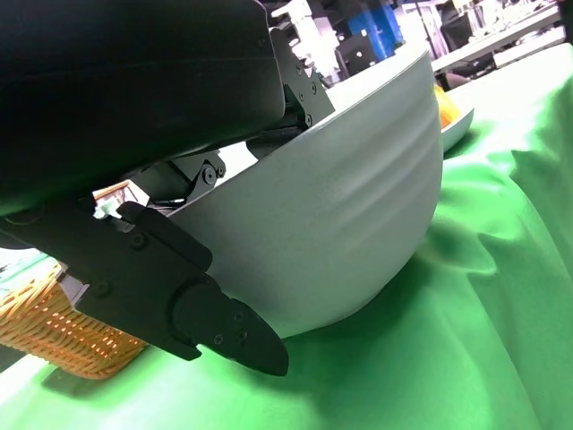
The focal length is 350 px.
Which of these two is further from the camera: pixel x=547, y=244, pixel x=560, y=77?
pixel x=560, y=77

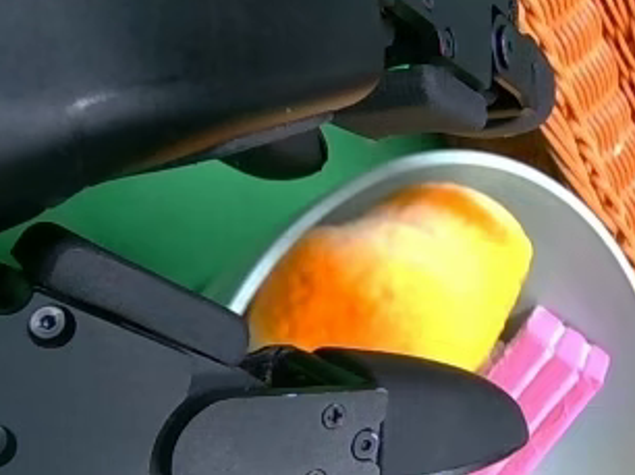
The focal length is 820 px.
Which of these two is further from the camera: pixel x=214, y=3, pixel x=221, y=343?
pixel x=221, y=343

